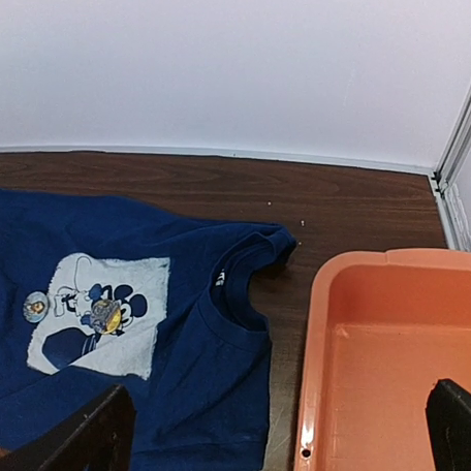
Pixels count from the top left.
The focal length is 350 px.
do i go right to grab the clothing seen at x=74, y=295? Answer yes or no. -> No.
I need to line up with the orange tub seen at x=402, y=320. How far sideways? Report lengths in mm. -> right: 146
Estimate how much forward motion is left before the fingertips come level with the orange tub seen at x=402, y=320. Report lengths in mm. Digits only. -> 241
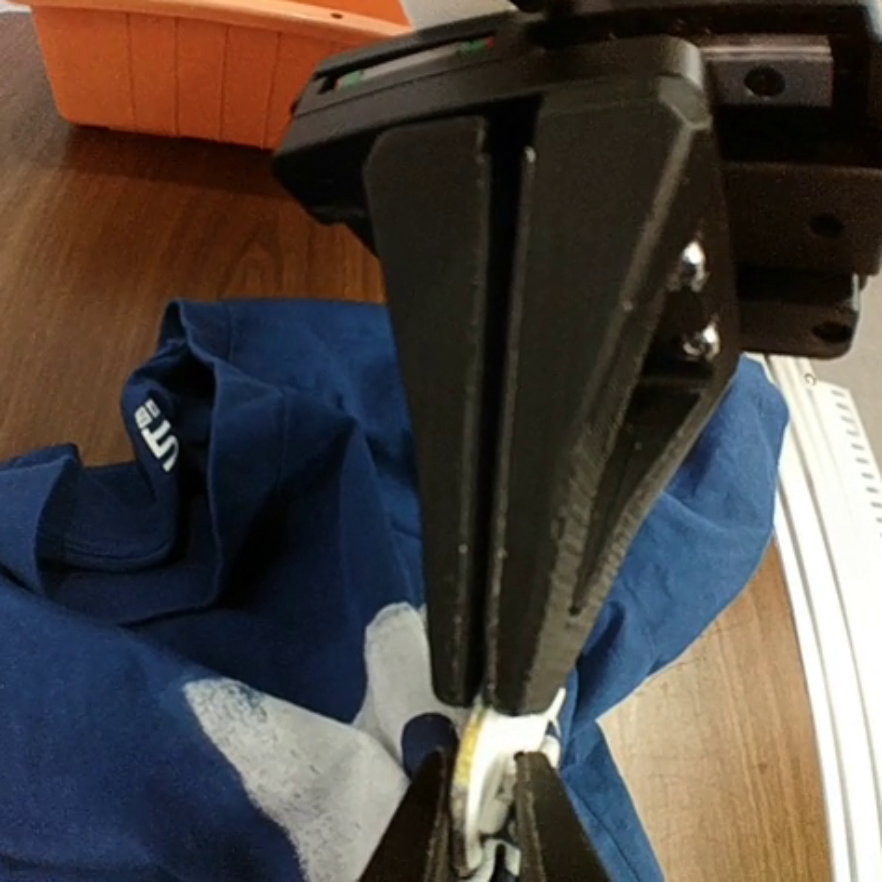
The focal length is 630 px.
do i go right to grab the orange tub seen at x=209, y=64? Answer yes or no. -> No.
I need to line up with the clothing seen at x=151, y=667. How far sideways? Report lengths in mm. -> left: 86
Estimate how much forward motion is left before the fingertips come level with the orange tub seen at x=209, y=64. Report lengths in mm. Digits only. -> 237
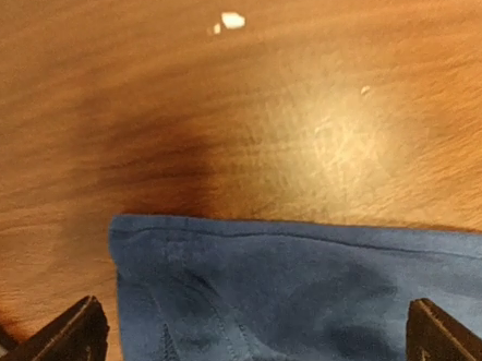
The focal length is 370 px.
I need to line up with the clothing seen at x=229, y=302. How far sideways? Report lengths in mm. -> left: 9
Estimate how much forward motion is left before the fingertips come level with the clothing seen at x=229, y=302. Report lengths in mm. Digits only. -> 20
